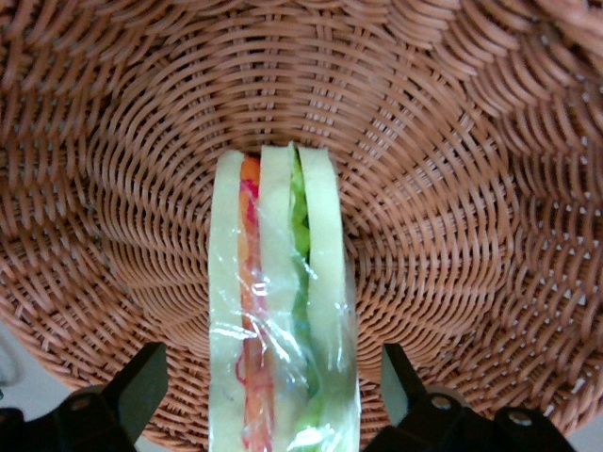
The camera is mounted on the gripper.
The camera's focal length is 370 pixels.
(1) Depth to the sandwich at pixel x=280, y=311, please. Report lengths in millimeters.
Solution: approximately 127 millimeters
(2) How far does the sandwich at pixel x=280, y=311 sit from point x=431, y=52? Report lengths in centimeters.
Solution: approximately 10.8 centimeters
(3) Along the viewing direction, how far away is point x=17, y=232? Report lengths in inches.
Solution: approximately 6.8 inches
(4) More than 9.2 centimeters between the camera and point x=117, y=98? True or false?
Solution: true
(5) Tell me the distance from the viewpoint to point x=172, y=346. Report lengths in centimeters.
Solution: approximately 23.9 centimeters
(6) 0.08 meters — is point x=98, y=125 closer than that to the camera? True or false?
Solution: false
